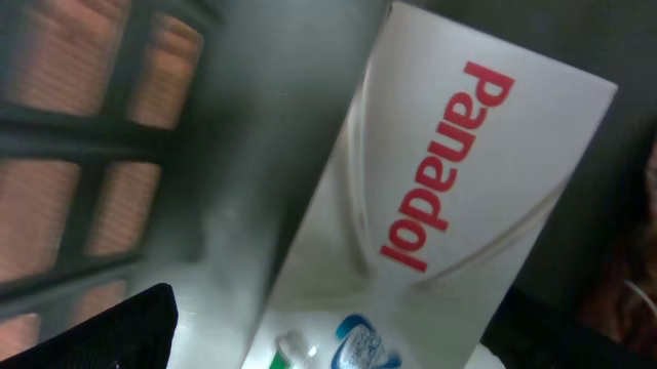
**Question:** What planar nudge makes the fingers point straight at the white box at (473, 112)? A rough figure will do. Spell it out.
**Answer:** three centimetres to the right, five centimetres up

